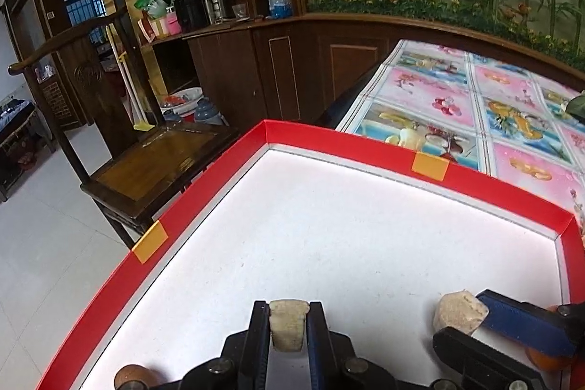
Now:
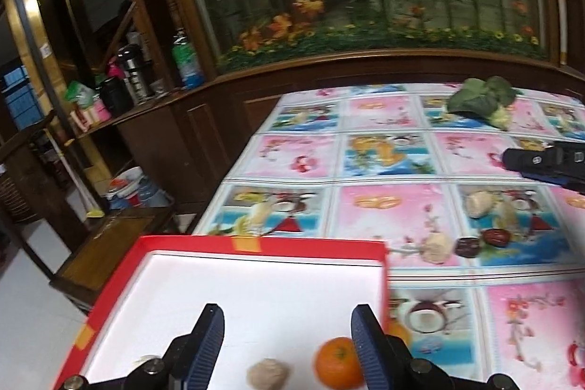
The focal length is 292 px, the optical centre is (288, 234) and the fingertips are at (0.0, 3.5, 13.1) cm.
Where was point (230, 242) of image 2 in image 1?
[408, 156]
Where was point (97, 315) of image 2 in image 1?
[177, 215]
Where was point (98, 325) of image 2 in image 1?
[177, 228]
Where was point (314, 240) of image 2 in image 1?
[508, 187]
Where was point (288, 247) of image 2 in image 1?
[475, 186]
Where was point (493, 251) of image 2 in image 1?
out of view
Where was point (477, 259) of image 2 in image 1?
out of view
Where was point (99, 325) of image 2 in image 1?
[178, 229]
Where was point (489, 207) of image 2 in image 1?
out of view
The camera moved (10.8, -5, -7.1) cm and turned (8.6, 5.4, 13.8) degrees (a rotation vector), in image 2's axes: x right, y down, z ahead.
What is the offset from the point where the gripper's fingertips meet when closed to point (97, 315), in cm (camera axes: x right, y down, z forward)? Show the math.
In image 1: (177, 215)
Lens distortion: too large to triangulate
Estimated depth: about 24.0 cm
Right of the camera: about -19.2 cm
Down from the camera: about 8.1 cm
Offset = (right, down, depth) - fingertips = (-19.2, 8.1, 24.0) - (0.0, 3.5, 13.1) = (-19.2, 4.6, 10.9) cm
Between the fingers? no
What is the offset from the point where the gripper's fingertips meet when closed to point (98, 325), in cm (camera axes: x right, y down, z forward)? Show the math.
In image 1: (177, 228)
Lens distortion: too large to triangulate
Estimated depth: about 23.9 cm
Right of the camera: about -19.2 cm
Down from the camera: about 9.1 cm
Offset = (right, down, depth) - fingertips = (-19.2, 9.1, 23.9) - (0.0, 3.5, 13.1) = (-19.2, 5.6, 10.8) cm
Between the fingers? no
